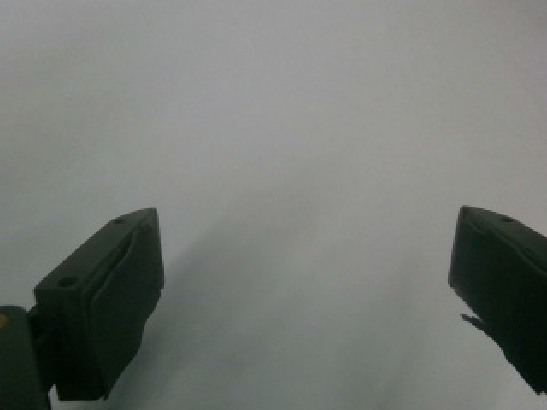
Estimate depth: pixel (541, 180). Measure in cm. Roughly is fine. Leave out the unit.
19
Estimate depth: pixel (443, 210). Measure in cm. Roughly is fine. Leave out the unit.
17
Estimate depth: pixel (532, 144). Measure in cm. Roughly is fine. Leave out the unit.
20
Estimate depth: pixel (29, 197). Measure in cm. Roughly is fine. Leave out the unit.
13
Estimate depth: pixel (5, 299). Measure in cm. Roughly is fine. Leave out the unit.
12
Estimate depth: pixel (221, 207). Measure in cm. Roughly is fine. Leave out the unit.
14
